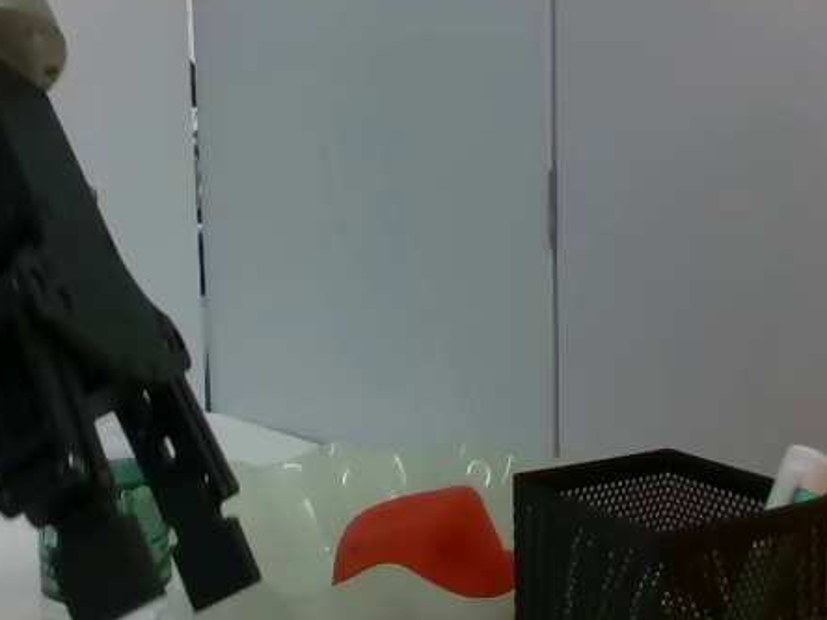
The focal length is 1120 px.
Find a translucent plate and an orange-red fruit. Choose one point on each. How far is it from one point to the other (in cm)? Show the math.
Translucent plate: pixel (336, 607), depth ≈ 44.9 cm
Orange-red fruit: pixel (421, 546), depth ≈ 49.2 cm
Difference across the image ≈ 4.0 cm
Depth difference = 49.2 - 44.9 = 4.3 cm
Distance = sqrt(difference across the image^2 + depth difference^2) = sqrt(4.0^2 + 4.3^2) = 5.9 cm
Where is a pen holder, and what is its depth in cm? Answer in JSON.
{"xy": [662, 596], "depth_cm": 33.0}
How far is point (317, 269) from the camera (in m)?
0.864
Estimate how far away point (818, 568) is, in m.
0.357
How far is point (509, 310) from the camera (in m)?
0.706
